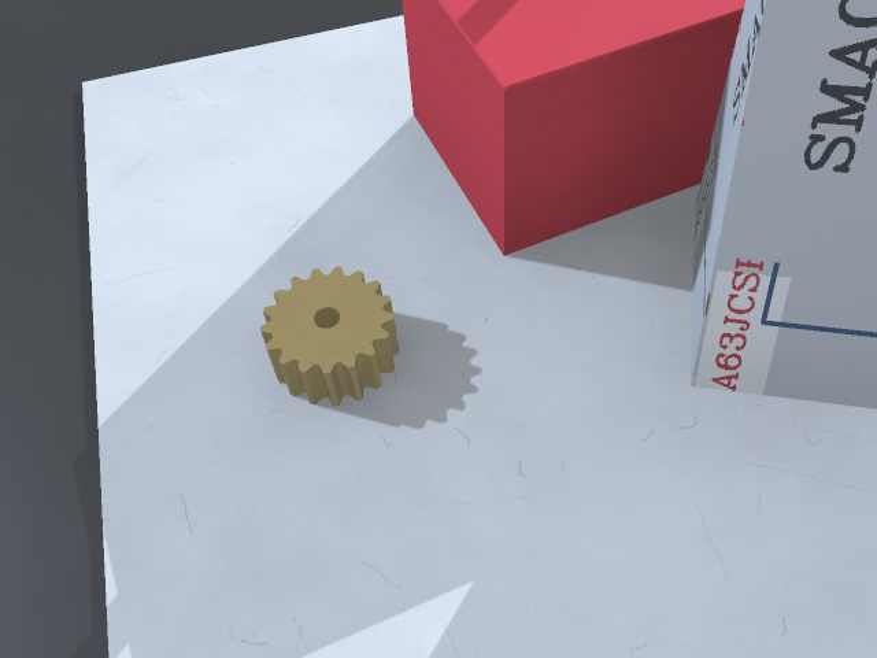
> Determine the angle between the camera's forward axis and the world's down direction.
About 36°
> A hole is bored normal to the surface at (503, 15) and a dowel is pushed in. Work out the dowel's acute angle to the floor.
About 90°
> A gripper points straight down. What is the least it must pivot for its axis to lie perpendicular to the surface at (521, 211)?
About 90°
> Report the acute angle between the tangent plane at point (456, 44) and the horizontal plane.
About 90°
